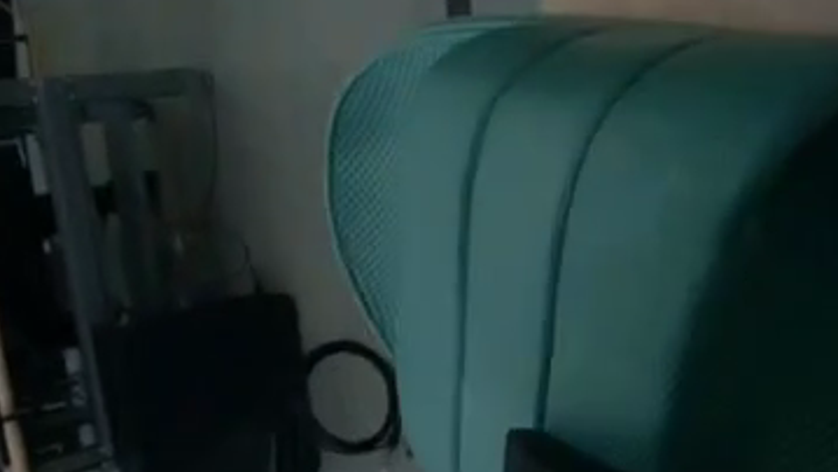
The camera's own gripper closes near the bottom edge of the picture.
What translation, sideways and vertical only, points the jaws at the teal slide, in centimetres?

Right: 3.5 centimeters, up: 3.6 centimeters

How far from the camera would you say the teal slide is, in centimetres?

9.0 centimeters

